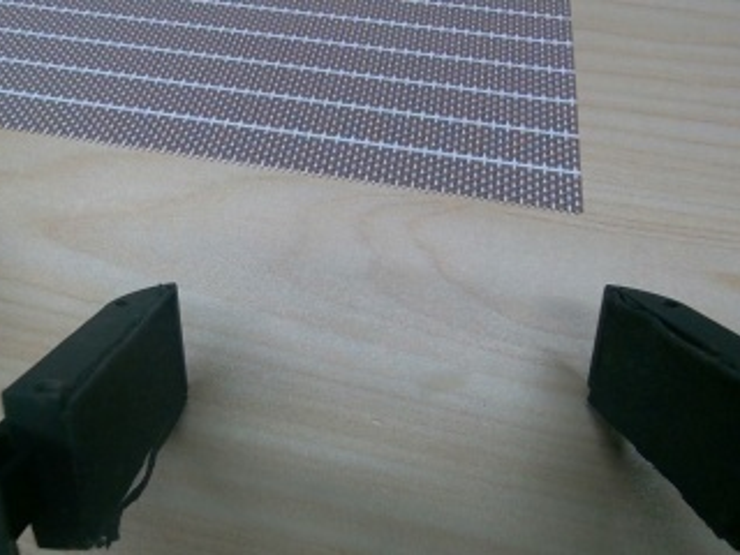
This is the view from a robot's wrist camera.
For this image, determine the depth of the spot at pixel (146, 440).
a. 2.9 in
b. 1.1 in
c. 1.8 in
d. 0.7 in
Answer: a.
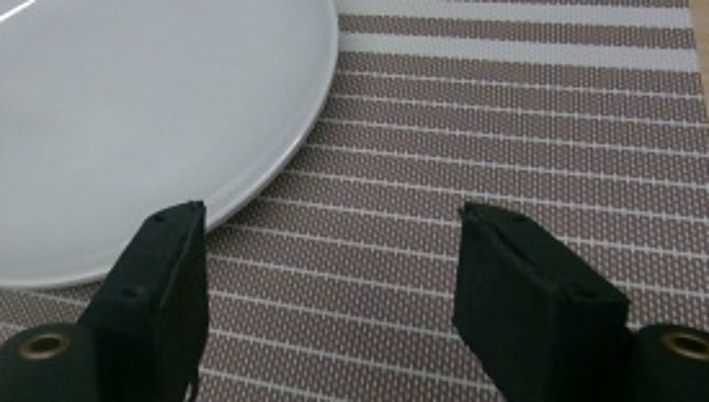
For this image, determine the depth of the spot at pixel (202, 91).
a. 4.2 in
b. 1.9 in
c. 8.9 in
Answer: c.
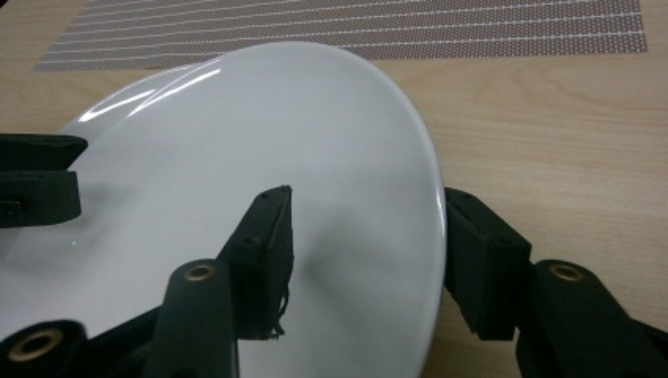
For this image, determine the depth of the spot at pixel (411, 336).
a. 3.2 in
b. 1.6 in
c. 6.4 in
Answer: a.
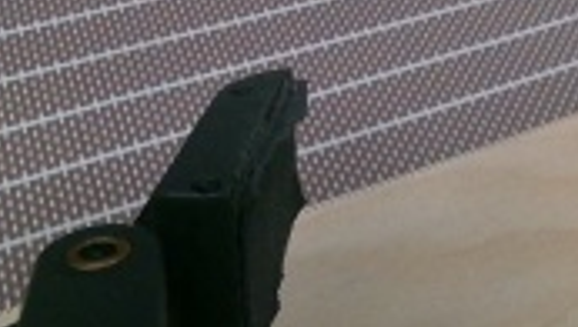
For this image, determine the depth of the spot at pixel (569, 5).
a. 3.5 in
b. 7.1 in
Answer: b.
